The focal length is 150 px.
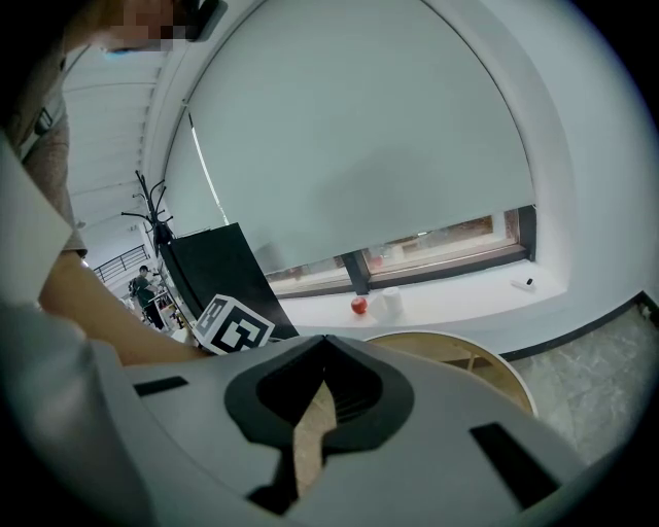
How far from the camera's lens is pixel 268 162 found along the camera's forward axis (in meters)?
0.72

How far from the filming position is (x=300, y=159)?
25.60 inches

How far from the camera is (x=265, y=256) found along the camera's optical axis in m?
1.03

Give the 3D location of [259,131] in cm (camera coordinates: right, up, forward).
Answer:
(-37.2, 71.2, 65.8)

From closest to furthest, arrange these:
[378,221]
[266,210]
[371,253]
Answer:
[378,221] < [266,210] < [371,253]

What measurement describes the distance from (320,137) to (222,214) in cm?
96.2

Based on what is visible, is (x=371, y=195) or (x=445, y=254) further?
(x=445, y=254)

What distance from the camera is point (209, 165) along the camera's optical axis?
0.93 m

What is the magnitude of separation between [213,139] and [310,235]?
3.483 ft

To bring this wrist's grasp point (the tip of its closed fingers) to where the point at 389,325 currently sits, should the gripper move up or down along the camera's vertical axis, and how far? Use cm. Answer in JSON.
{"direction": "down", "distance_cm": 20.8}

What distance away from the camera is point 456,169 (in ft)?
1.37

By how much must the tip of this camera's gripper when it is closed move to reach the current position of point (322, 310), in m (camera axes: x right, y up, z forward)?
(-0.030, -0.239, 0.823)

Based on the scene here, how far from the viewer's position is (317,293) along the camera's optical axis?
1136 millimetres

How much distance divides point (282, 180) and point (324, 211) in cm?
28.7

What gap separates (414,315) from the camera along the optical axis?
580 mm

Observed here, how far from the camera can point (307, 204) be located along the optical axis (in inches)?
29.02

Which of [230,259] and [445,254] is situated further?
[445,254]

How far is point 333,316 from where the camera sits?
828 mm

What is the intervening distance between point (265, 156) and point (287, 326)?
96.6cm

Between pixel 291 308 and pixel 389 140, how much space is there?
1.14 metres

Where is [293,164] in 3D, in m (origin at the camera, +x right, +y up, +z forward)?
(-0.168, 0.476, 0.674)

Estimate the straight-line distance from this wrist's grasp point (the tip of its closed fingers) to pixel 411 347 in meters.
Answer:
0.47

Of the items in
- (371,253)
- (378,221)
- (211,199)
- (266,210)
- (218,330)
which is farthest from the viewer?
(211,199)

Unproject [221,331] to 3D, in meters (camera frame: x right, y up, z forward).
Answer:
(-0.121, -0.079, 0.149)

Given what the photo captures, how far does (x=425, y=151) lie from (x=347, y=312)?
0.80 metres

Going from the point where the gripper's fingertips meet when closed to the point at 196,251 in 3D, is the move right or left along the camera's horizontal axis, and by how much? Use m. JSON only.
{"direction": "left", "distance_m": 0.540}

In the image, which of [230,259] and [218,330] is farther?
[230,259]
